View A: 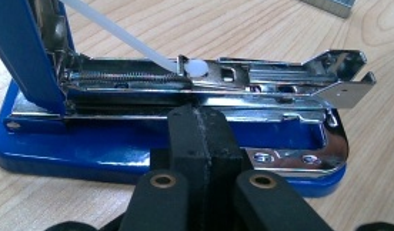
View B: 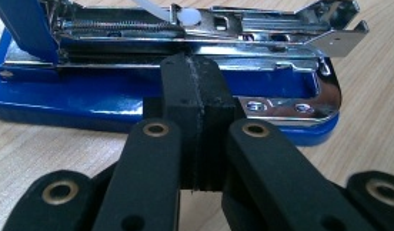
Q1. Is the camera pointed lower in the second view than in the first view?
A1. yes

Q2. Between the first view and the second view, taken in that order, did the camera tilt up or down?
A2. down

